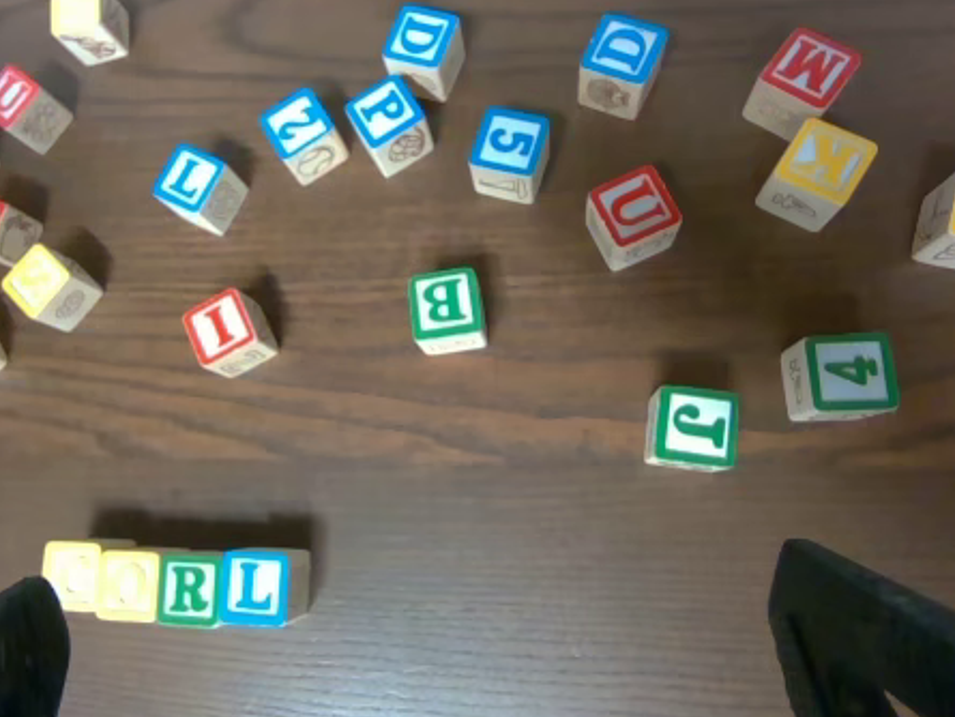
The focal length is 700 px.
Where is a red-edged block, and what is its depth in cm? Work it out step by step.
Location: (234, 342)
Edge pixels: (211, 298), (247, 371)
Size in the image = √((247 - 211)² + (371 - 298)²) = 81 px
Real size ≈ 3.9 cm
Distance = focal length × real size / size in the image = 700 × 3.9 / 81 = 33.7 cm
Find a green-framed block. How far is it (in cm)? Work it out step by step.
Location: (692, 413)
Edge pixels: (649, 424), (737, 432)
Size in the image = √((737 - 649)² + (432 - 424)²) = 88 px
Real size ≈ 3.3 cm
Distance = focal length × real size / size in the image = 700 × 3.3 / 88 = 26.2 cm
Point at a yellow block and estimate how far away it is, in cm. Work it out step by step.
Location: (829, 155)
Edge pixels: (792, 144), (859, 177)
Size in the image = √((859 - 792)² + (177 - 144)²) = 75 px
Real size ≈ 2.9 cm
Distance = focal length × real size / size in the image = 700 × 2.9 / 75 = 27.1 cm
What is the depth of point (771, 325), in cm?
30.4
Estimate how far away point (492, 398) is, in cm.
32.4
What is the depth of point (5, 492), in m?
0.37
